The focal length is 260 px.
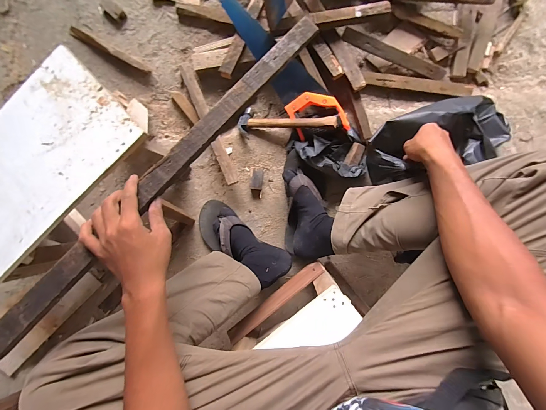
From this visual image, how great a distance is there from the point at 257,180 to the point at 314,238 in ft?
0.694

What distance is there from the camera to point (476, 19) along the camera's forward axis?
64.2cm

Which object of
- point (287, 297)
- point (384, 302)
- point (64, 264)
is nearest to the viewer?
point (64, 264)

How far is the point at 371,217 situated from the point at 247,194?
0.325m

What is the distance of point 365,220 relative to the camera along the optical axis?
51.8 cm

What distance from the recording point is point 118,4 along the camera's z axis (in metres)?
0.692

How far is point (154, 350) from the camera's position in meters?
0.314

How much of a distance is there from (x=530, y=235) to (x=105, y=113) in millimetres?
660

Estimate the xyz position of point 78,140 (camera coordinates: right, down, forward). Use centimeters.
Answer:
(-33.9, -11.3, 44.9)

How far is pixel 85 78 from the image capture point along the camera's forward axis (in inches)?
17.72

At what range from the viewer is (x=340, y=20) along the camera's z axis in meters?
0.614

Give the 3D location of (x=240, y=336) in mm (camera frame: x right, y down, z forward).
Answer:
(-78, 311, 613)

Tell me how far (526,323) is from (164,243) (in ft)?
1.339

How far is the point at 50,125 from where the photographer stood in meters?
0.449

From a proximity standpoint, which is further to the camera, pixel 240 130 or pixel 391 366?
pixel 240 130

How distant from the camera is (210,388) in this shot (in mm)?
364

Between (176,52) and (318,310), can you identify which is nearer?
(318,310)

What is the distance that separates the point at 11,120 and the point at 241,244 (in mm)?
493

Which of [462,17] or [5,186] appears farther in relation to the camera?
[462,17]

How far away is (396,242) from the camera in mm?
479

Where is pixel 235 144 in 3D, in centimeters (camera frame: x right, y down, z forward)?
(-10.1, -16.2, 69.3)

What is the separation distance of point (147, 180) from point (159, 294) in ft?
0.524

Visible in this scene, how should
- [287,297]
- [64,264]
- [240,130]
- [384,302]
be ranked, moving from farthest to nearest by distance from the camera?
[240,130] > [287,297] > [384,302] > [64,264]
